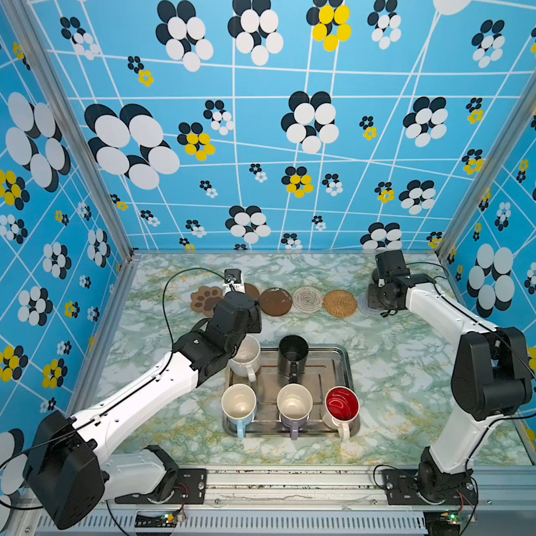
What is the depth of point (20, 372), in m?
0.746
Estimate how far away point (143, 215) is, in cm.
114.6
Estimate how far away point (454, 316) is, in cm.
56.4
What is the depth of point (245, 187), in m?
1.065
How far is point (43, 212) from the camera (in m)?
0.822
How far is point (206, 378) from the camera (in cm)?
57.3
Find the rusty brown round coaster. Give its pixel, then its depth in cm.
(275, 301), 108.9 cm
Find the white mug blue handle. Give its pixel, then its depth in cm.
(239, 401), 85.9 cm
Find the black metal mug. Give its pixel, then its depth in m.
(293, 349), 0.918 m
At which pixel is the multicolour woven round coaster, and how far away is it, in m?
(306, 299), 1.085 m
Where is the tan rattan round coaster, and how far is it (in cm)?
(339, 303), 108.0 cm
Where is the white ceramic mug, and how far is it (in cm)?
(248, 357), 94.9 cm
